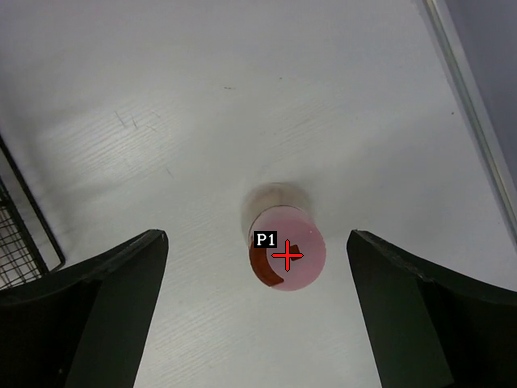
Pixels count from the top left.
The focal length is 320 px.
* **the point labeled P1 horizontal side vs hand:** right
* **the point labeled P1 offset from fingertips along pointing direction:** 0.016 m
